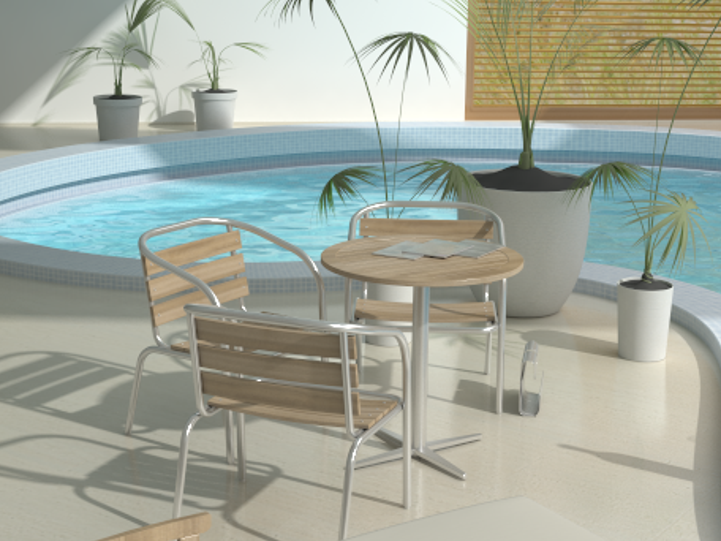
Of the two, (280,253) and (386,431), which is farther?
(280,253)

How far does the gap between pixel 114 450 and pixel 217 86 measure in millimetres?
7966

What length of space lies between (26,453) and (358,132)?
791 cm

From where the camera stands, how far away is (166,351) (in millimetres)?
5009

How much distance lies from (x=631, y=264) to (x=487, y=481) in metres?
4.49

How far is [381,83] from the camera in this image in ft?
43.9

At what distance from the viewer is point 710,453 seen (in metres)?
5.04

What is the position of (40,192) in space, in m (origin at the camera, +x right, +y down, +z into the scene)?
(-2.40, -0.60, 10.70)

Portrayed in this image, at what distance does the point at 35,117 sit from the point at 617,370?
27.1ft

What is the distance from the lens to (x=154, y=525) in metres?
3.07

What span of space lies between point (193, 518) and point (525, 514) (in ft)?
2.73

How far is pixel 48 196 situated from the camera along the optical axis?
10.8m

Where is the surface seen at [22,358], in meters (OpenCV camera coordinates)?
(-1.43, 0.37, 6.08)

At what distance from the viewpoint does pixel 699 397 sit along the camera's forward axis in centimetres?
564

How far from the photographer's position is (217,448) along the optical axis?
5.07 metres

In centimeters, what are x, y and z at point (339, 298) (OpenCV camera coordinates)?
(-10, 14, 710)

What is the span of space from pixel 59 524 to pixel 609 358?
2.68 m

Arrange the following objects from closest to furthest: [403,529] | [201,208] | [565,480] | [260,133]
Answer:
[403,529] → [565,480] → [201,208] → [260,133]

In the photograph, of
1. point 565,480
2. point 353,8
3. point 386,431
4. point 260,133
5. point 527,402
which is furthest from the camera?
point 353,8

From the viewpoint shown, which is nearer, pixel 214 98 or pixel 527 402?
pixel 527 402

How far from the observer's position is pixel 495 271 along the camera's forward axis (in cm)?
465

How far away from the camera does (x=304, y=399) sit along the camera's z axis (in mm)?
4183

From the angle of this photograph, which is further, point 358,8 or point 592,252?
point 358,8
